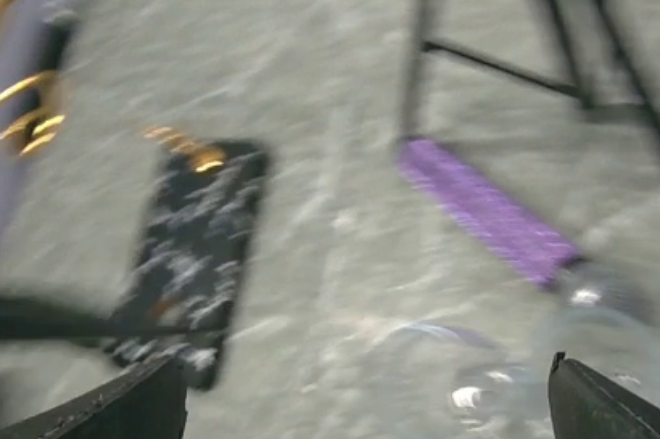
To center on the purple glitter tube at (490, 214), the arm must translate right.
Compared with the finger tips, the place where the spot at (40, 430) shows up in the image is lower.
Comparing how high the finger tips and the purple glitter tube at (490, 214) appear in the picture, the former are lower.
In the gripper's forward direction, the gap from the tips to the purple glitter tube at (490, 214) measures 29.9 centimeters.
